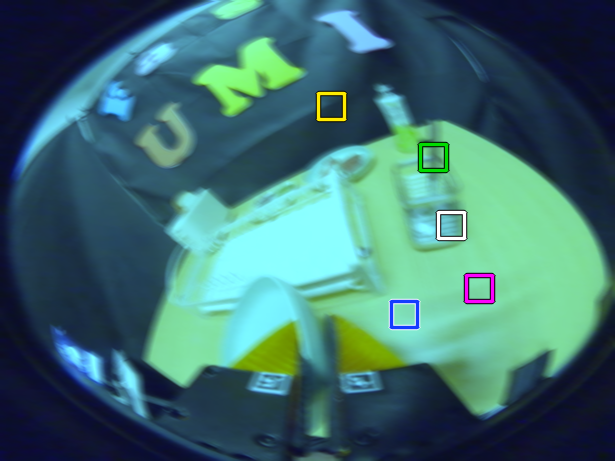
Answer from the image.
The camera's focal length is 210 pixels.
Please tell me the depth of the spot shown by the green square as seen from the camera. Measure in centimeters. Around 21.5 cm.
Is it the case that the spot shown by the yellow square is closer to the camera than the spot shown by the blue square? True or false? false
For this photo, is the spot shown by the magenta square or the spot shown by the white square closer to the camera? The spot shown by the magenta square sits closer.
